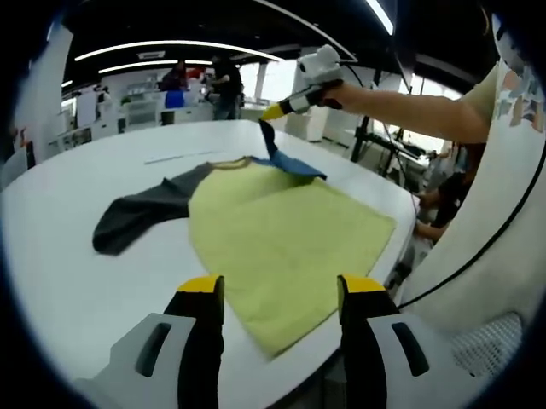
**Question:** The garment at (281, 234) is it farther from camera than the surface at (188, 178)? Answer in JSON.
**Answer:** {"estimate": false}

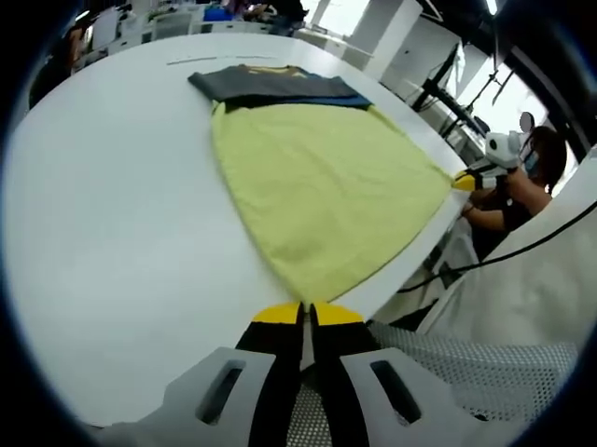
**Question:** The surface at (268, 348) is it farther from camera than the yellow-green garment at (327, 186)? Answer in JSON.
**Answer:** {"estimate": false}

